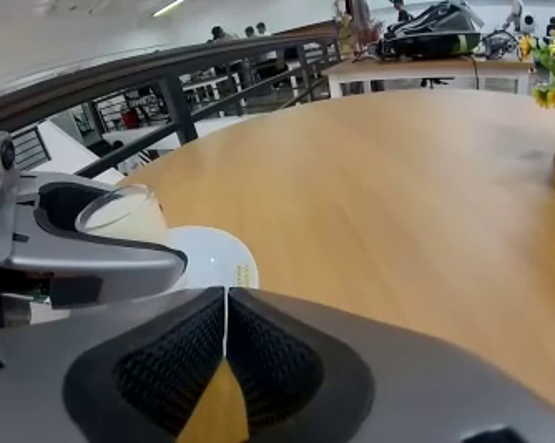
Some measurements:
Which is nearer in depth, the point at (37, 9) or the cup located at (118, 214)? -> Going with the cup located at (118, 214).
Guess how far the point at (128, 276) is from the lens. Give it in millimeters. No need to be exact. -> The point at (128, 276) sits about 118 mm away.
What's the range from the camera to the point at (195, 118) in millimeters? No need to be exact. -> Its depth is about 778 mm.
